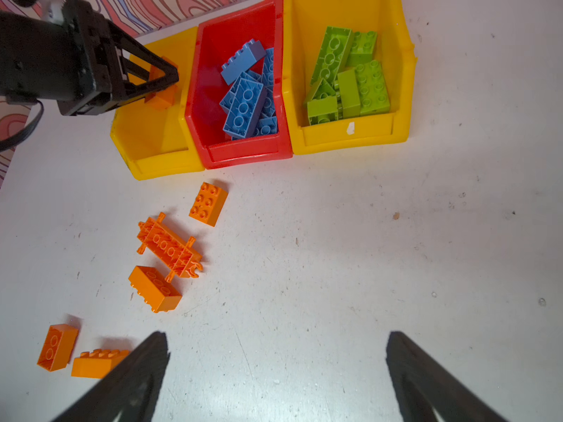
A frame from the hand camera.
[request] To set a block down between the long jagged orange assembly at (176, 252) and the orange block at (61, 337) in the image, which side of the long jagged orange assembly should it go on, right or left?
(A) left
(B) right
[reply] (A)
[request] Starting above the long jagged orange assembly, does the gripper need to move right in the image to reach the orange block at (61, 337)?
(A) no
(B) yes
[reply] (A)
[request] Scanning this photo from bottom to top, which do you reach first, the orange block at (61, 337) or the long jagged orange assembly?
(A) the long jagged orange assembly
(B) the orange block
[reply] (B)
